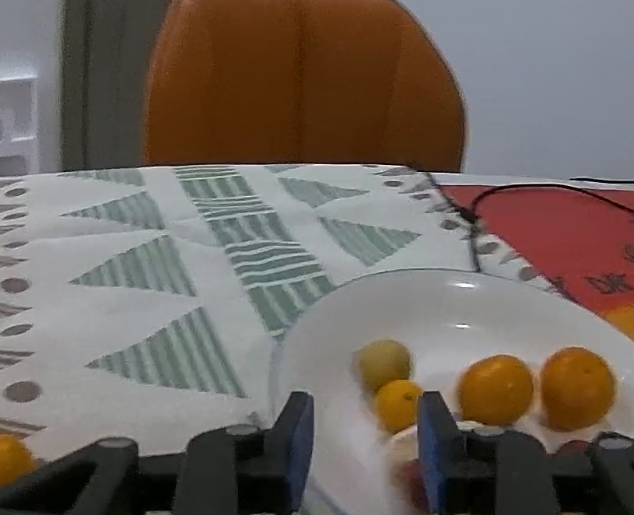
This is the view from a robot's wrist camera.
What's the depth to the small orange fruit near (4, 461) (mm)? Approximately 199mm.
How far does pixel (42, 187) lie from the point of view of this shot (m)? The camera is 0.437m from pixel (42, 187).
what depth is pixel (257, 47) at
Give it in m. The camera is 0.726m from pixel (257, 47).
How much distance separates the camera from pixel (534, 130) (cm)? Close to 109.1cm.
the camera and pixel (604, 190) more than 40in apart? no
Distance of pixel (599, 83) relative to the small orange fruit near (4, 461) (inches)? Straight line: 40.8in.
